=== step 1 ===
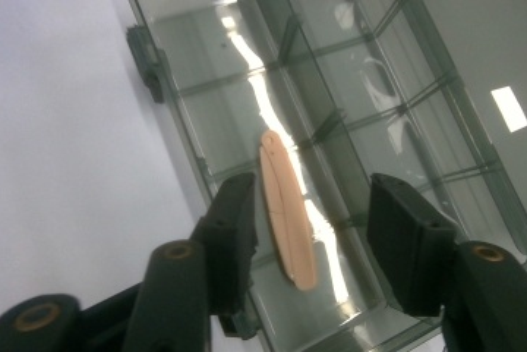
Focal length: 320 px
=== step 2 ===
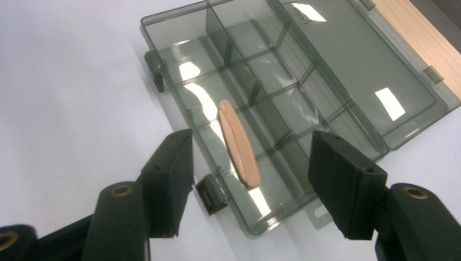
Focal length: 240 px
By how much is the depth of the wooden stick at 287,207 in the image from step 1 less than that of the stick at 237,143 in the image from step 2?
1.7 in
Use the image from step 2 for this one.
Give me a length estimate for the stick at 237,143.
3.2 in
